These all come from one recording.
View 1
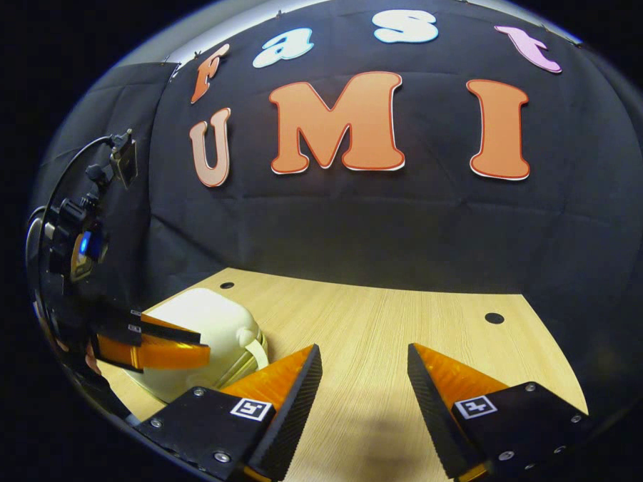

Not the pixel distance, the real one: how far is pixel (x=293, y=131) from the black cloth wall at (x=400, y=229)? about 396 mm
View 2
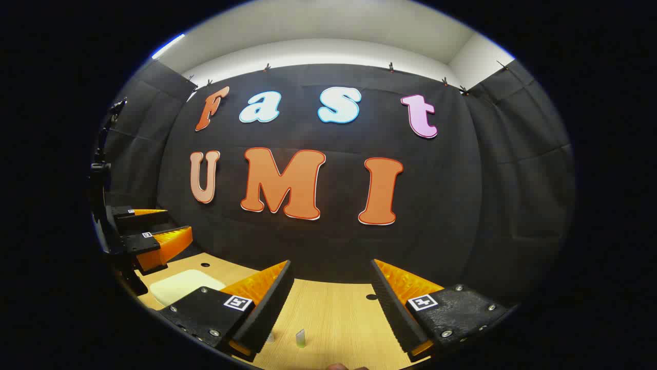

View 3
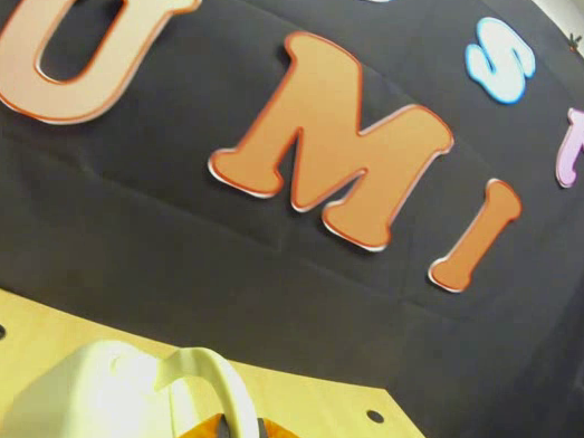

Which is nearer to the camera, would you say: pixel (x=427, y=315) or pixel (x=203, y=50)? pixel (x=203, y=50)
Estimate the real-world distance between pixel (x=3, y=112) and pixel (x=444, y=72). about 787 mm
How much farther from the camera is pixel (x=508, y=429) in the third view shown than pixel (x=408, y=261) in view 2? 130 mm
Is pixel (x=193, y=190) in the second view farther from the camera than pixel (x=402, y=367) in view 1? yes
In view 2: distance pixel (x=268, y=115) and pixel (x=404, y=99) about 581 mm
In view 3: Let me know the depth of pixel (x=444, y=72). about 585 mm
